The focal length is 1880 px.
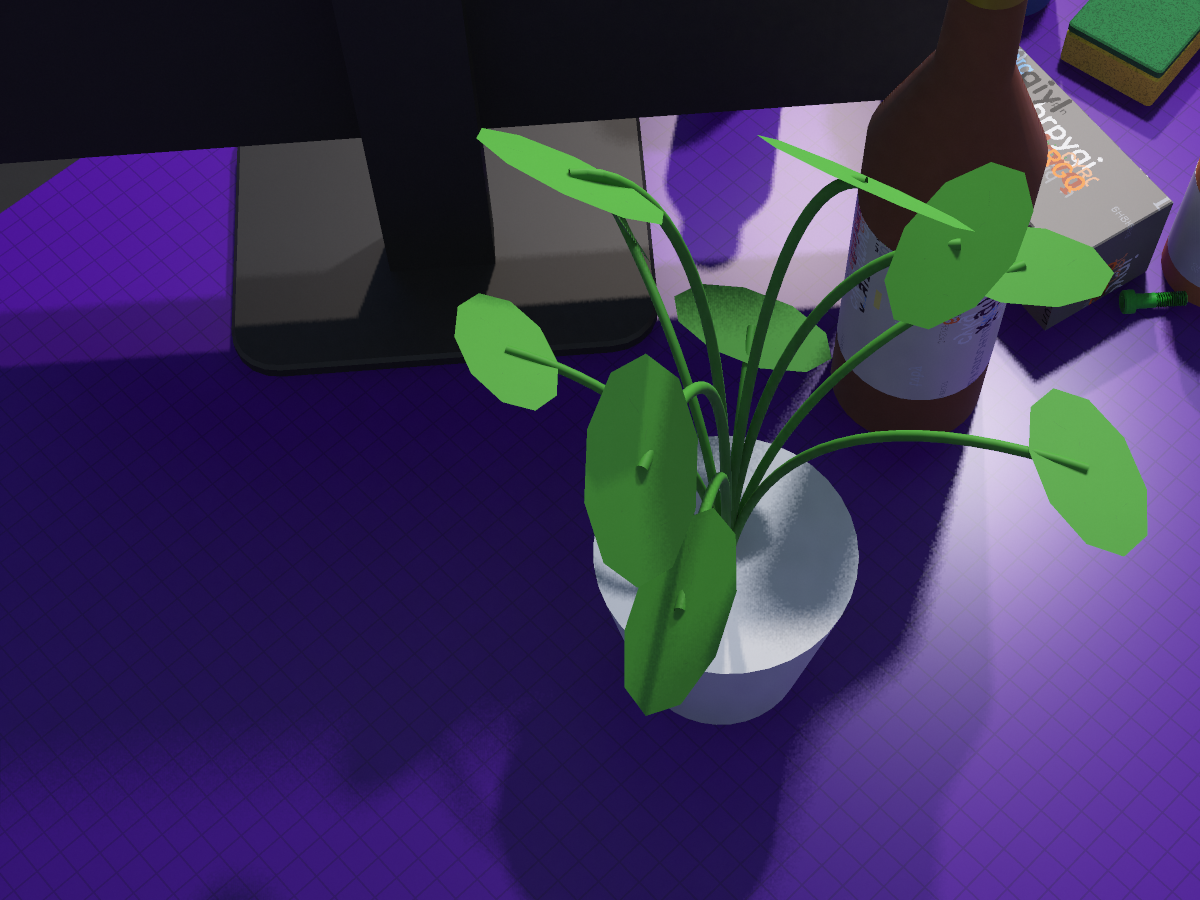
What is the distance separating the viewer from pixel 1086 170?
93.8 centimetres

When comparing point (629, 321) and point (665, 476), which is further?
point (629, 321)

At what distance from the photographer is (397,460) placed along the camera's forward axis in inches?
36.91

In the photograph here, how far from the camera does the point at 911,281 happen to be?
593mm

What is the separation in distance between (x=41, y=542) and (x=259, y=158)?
9.57 inches

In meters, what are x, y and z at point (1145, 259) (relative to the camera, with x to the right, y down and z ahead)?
(0.280, -0.098, 0.966)

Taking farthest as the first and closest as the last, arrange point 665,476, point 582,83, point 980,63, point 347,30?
1. point 582,83
2. point 347,30
3. point 980,63
4. point 665,476

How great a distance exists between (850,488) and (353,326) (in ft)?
0.87

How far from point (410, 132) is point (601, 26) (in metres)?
0.10

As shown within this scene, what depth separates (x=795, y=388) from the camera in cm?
95.2

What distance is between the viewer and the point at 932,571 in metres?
0.90

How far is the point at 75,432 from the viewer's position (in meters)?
0.95

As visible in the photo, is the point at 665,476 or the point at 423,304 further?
the point at 423,304

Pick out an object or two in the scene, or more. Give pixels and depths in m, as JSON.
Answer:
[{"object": "bolt", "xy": [1150, 300], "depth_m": 0.961}]

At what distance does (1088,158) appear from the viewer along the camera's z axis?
942mm

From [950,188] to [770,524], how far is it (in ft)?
0.77

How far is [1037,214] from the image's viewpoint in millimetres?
926

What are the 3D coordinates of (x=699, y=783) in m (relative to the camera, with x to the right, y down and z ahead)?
(0.045, 0.151, 0.851)
